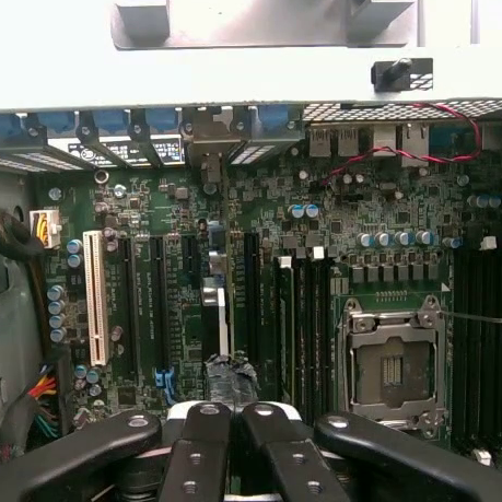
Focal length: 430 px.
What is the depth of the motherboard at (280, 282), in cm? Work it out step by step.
True span ≈ 30.8 cm
Opposite edges: (45, 270), (500, 295)
Span in pixels = √((500 - 45)² + (295 - 270)²) = 456 px
Depth = focal length · true span / span in pixels = 430 · 30.8 / 456 = 29.0 cm
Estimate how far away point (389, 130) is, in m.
0.255
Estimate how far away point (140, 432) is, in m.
0.095
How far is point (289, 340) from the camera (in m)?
0.282
